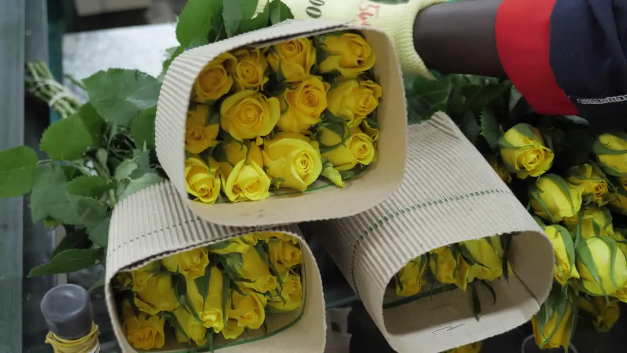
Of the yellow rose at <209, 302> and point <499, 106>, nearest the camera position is the yellow rose at <209, 302>.
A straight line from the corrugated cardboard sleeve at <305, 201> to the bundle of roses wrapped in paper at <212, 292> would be 0.120 metres long.
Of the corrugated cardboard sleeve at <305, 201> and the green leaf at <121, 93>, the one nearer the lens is the corrugated cardboard sleeve.
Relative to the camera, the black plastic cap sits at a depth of 0.678 metres.
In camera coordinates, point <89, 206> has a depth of 0.800 metres.
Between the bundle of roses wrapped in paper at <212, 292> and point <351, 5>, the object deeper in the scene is point <351, 5>.
